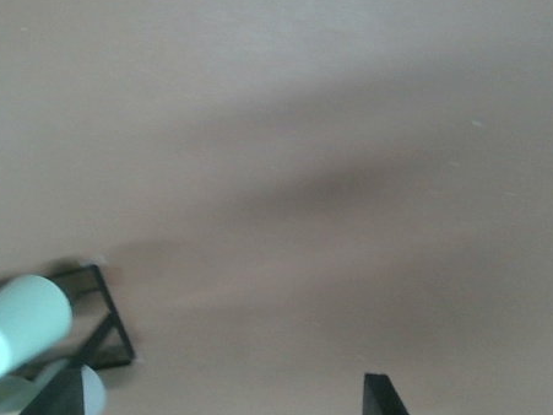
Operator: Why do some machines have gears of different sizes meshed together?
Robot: Different-sized gears change the speed and turning force passed from one part to another.
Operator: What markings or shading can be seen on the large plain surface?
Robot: It has soft, blurry darker patches and a few tiny pale specks.
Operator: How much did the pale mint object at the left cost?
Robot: I can't tell its price from the photo.
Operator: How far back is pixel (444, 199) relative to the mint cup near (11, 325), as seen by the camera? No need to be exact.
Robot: Approximately 9 centimetres.
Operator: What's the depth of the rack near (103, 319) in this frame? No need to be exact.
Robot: The rack near (103, 319) sits about 52 centimetres away.
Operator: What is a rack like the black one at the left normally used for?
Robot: Holding or storing things
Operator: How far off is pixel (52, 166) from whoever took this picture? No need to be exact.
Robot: Approximately 50 centimetres.
